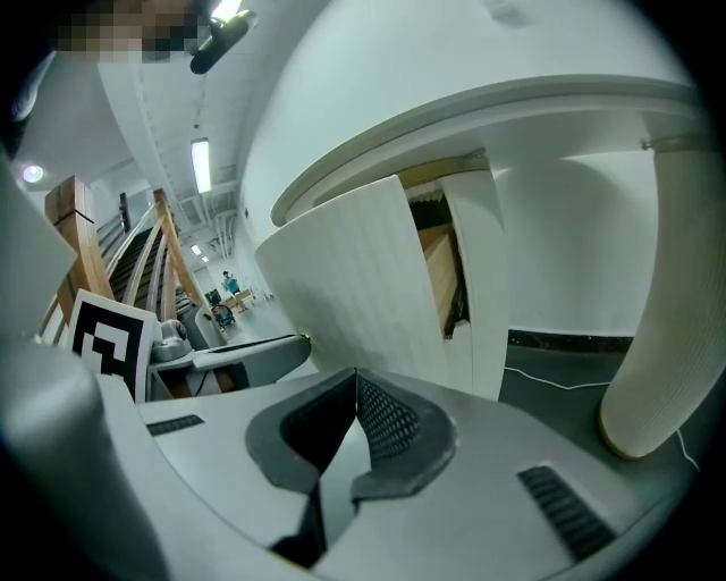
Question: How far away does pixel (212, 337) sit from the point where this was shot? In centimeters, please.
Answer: 148.8

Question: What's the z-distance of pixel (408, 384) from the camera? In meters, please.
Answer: 0.085

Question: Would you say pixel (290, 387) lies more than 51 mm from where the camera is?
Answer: yes

